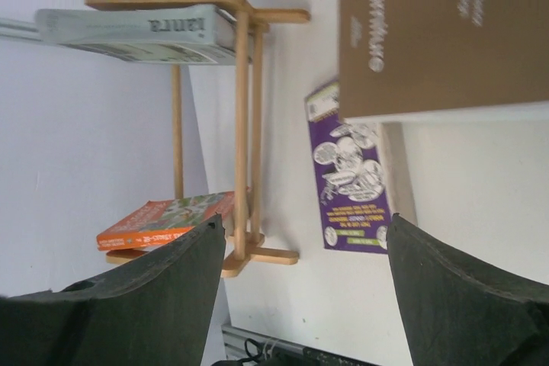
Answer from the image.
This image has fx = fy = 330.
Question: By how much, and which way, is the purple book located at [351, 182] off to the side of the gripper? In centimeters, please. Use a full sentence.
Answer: The arm's lateral step to align the jaws with the purple book located at [351, 182] is 4.8 cm to the right.

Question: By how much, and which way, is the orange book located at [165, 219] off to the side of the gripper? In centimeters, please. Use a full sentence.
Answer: The arm's lateral step to align the jaws with the orange book located at [165, 219] is 21.5 cm to the left.

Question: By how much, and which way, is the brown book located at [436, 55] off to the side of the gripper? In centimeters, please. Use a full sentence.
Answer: The arm's lateral step to align the jaws with the brown book located at [436, 55] is 9.3 cm to the right.

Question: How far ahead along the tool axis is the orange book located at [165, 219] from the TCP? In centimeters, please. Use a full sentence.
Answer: The forward distance from the fingertips along the approach axis to the orange book located at [165, 219] is 18.6 cm.

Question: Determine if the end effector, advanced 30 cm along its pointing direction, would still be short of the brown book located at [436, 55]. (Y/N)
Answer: N.

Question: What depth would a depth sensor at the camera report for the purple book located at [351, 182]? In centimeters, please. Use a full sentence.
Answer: The camera sees the purple book located at [351, 182] at a depth of 36.9 cm.

